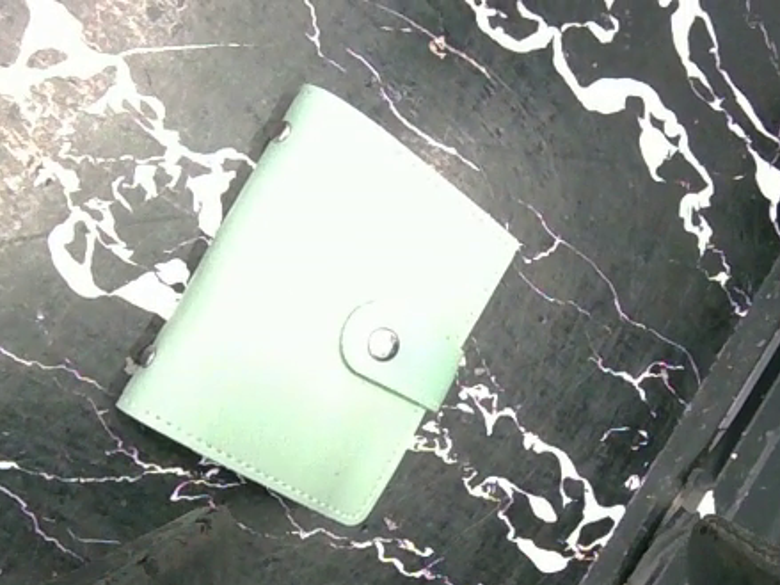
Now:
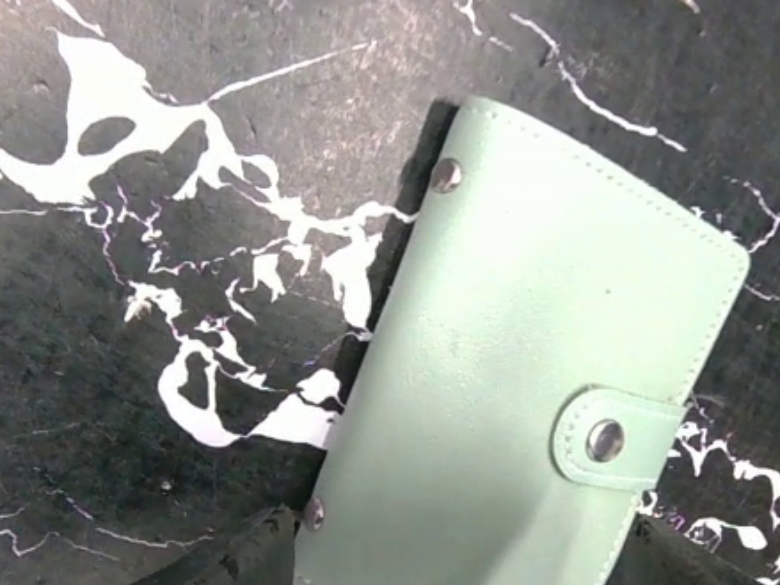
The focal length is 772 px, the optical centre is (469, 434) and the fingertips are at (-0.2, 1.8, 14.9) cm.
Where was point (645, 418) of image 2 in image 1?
[420, 337]
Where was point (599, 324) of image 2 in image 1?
[389, 262]
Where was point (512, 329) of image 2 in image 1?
[317, 245]
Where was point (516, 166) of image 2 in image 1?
[332, 133]
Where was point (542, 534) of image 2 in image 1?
[331, 412]
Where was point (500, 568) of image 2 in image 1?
[293, 431]
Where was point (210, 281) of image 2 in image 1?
[102, 174]
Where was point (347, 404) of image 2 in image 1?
[189, 283]
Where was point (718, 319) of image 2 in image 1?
[491, 285]
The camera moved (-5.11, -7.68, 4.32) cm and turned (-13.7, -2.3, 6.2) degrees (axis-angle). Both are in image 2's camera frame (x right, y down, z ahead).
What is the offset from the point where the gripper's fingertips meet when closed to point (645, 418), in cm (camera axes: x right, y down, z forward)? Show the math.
Match in image 1: (420, 337)
Lens distortion: small
With the camera's turn undone = (420, 337) rotated by (13.7, 2.3, -6.2) degrees = (428, 145)
Parallax in y = 145 - 418 = -273 px
Pixels from centre = 145 - 434 = -289 px
Depth = (focal length * move down - pixels from centre * move ahead) / parallax = (772 * (-7.68) - (-289) * 4.32) / (-273) = (-5928.96 - (-1248.48)) / (-273) = -4680.48 / (-273) = 17.1 cm
Right of the camera = (x - centre x) * depth / focal length = (645 - 469) * 17.1 / 772 = 3.9 cm
Down from the camera = (y - centre y) * depth / focal length = (418 - 434) * 17.1 / 772 = -0.4 cm
Offset = (right, down, depth) - fingertips = (3.9, -0.4, 17.1) - (-0.2, 1.8, 14.9) = (4.1, -2.2, 2.2) cm
Would closing now pinch that exact spot? no
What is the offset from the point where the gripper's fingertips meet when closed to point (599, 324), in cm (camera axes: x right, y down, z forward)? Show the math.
Match in image 1: (389, 262)
Lens distortion: small
With the camera's turn undone = (389, 262) rotated by (13.7, 2.3, -6.2) degrees = (385, 64)
Parallax in y = 64 - 324 = -260 px
Pixels from centre = 64 - 434 = -370 px
Depth = (focal length * move down - pixels from centre * move ahead) / parallax = (772 * (-7.68) - (-370) * 4.32) / (-260) = (-5928.96 - (-1598.4)) / (-260) = -4330.56 / (-260) = 16.7 cm
Right of the camera = (x - centre x) * depth / focal length = (599 - 469) * 16.7 / 772 = 2.8 cm
Down from the camera = (y - centre y) * depth / focal length = (324 - 434) * 16.7 / 772 = -2.4 cm
Offset = (right, down, depth) - fingertips = (2.8, -2.4, 16.7) - (-0.2, 1.8, 14.9) = (3.0, -4.2, 1.8) cm
Would closing now pinch that exact spot? no
